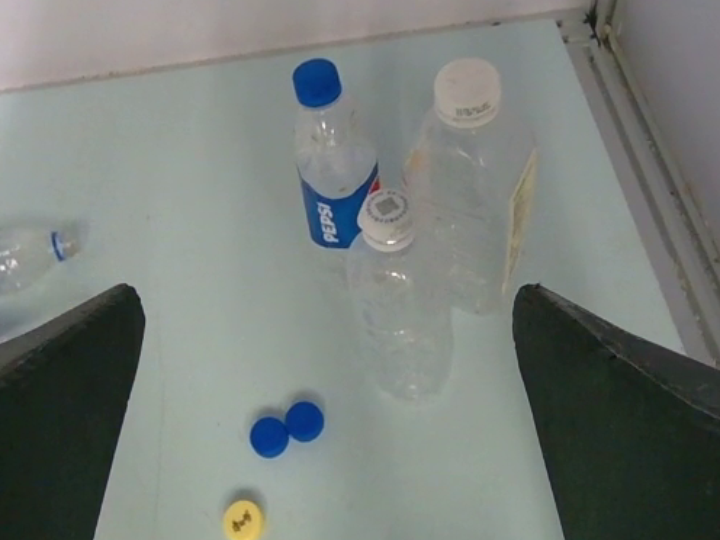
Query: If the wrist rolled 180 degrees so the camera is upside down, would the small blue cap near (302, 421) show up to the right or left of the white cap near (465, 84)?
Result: right
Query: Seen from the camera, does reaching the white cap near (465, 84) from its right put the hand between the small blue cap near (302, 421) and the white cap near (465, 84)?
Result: no
